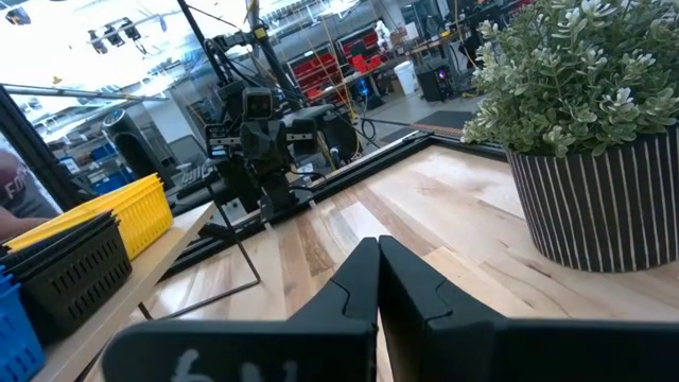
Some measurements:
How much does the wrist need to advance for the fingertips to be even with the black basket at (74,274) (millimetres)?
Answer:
Roughly 142mm ahead of the tips.
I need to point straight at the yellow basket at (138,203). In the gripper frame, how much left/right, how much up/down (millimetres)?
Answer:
It's 259mm left and 99mm down.
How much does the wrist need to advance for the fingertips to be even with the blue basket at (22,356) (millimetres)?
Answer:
Roughly 76mm ahead of the tips.
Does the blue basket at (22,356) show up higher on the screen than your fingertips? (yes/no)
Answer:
No.
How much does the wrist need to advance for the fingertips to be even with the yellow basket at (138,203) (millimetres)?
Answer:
Roughly 285mm ahead of the tips.
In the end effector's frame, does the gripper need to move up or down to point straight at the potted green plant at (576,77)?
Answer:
You'd move up.
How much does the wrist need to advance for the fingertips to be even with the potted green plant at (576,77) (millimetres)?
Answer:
Roughly 159mm ahead of the tips.
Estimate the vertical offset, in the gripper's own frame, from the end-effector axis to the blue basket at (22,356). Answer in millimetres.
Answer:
It's 123mm down.
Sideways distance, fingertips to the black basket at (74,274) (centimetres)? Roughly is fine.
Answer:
Around 23cm left.
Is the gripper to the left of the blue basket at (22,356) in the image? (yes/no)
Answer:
no
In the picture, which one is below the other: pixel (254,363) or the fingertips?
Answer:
Pixel (254,363) appears below the fingertips in the picture.
